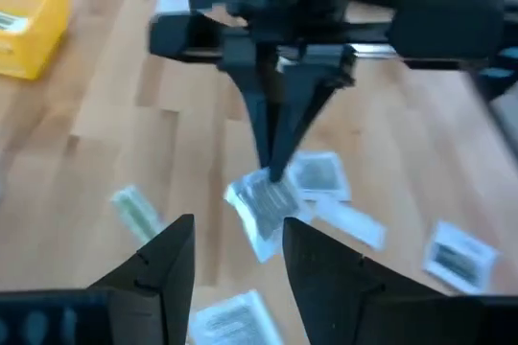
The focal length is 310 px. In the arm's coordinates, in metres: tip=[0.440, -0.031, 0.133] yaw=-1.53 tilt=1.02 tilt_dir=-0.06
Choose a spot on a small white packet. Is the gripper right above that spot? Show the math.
Small white packet: pixel (459, 257)
Going straight down, the gripper lands at: (200, 313)
Error right in the picture ≈ 0.212 m
Error up in the picture ≈ 0.050 m
Picture right, in the arm's axes = (cos(yaw), sin(yaw)) = (cos(-1.53), sin(-1.53)) = (0.041, -0.999)
Picture up, in the arm's axes = (-sin(yaw), cos(yaw)) = (0.999, 0.041)
Move = error right × picture right + error up × picture up = 0.212 × (0.041, -0.999) + 0.050 × (0.999, 0.041) = (0.059, -0.210) m
Target = tip + move = (0.440, -0.031) + (0.059, -0.210) = (0.499, -0.241) m
Length of the move = √(0.059² + (-0.210)²) = 0.218 m
Lined up (within 0.02 m)? 0.218 ≥ 0.02, so no
